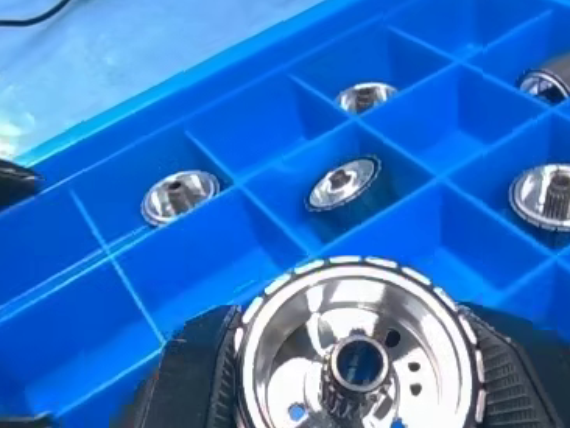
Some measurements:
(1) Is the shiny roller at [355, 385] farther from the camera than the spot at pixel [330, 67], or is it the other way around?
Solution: The spot at pixel [330, 67] is the farther one.
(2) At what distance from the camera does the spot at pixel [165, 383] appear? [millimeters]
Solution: The depth is 78 millimetres.
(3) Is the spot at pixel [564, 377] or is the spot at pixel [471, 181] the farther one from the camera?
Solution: That would be the spot at pixel [471, 181].
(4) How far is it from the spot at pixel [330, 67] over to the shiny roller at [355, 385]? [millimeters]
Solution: Estimated: 204 millimetres.
